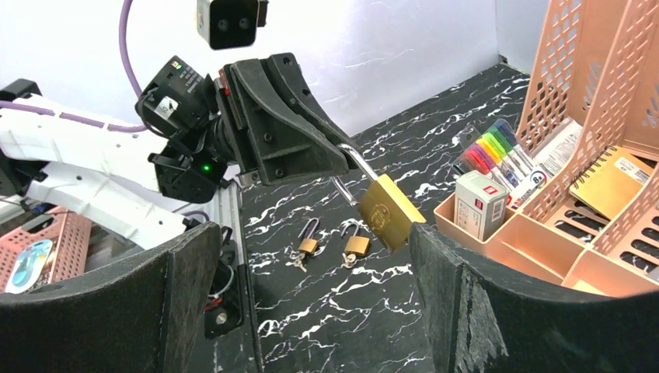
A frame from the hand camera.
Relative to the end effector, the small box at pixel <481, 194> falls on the right.
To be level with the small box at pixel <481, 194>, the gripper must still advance 0.167 m.
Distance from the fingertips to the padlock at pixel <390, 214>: 0.076 m.
